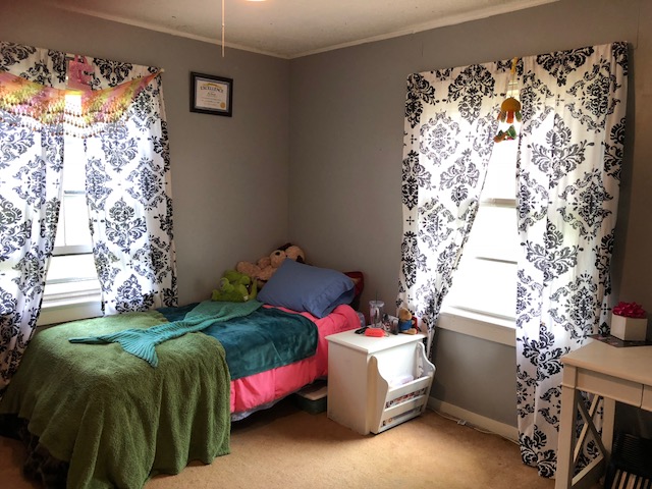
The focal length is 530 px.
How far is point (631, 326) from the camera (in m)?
2.424
